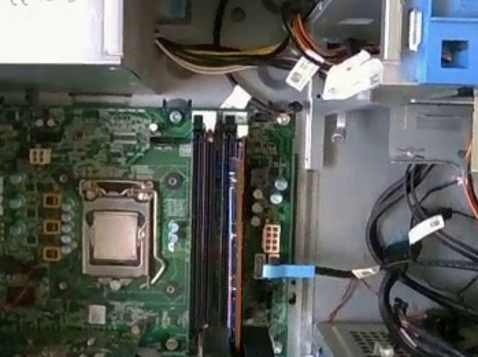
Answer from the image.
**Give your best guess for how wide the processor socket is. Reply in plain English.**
It's about 46 millimeters across.

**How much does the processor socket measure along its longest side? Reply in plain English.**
Around 65 millimeters long.

